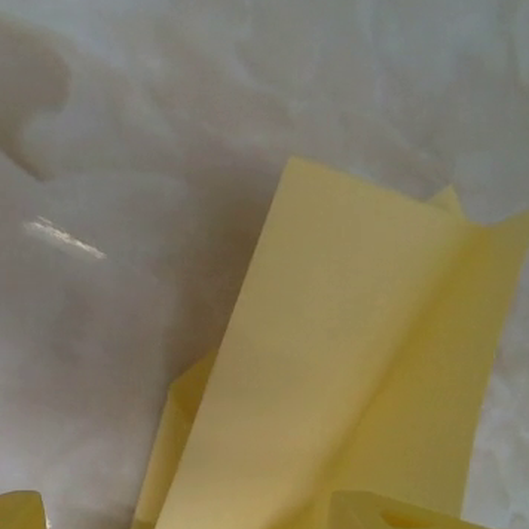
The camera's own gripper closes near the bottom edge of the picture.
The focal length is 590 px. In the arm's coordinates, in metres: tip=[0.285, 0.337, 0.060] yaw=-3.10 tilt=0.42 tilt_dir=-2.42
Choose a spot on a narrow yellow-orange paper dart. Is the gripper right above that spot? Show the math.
Narrow yellow-orange paper dart: pixel (346, 352)
Spot straight below the gripper: (117, 408)
Error right in the picture ~ 0.041 m
Error up in the picture ~ 0.018 m
Picture right, in the arm's axes = (cos(yaw), sin(yaw)) = (cos(-3.10), sin(-3.10)) = (-0.999, -0.042)
Picture up, in the arm's axes = (-sin(yaw), cos(yaw)) = (0.042, -0.999)
Move = error right * picture right + error up * picture up = 0.041 * (-0.999, -0.042) + 0.018 * (0.042, -0.999) = (-0.040, -0.020) m
New position = tip + move = (0.285, 0.337) + (-0.040, -0.020) = (0.245, 0.317) m
Length of the move = sqrt((-0.040)**2 + (-0.020)**2) = 0.045 m
Lined up (within 0.02 m)? 0.045 >= 0.02, so no
